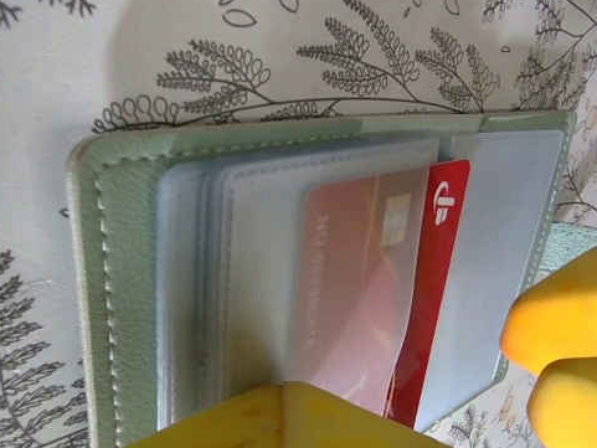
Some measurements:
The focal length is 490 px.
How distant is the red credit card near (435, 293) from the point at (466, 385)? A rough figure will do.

6 cm.

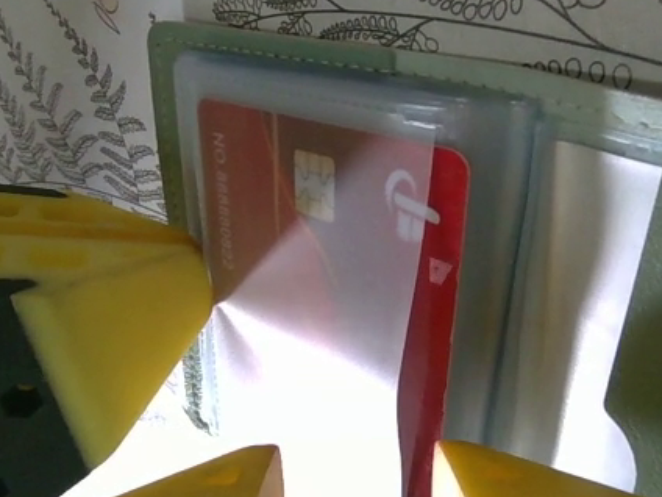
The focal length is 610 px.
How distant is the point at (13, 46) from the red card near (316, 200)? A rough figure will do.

12 cm.

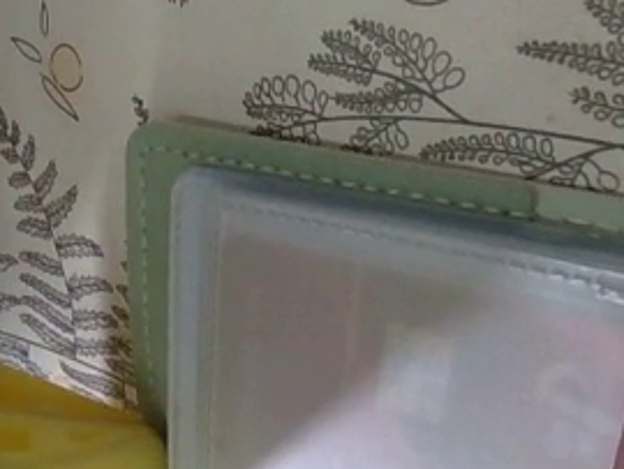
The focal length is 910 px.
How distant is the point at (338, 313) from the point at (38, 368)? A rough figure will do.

8 cm.

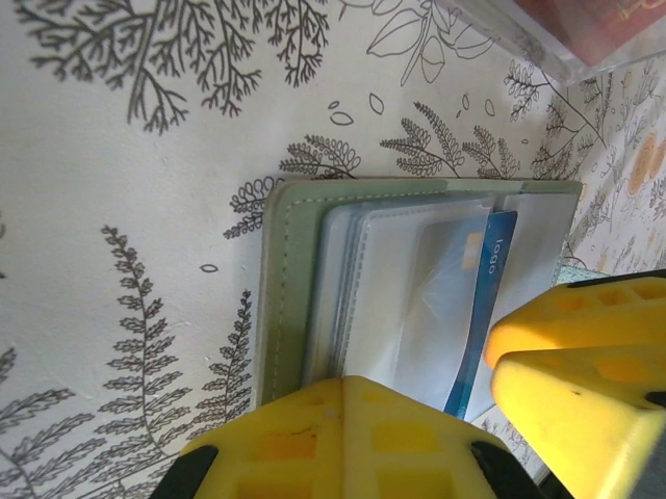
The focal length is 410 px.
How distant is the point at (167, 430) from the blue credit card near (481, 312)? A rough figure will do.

10 cm.

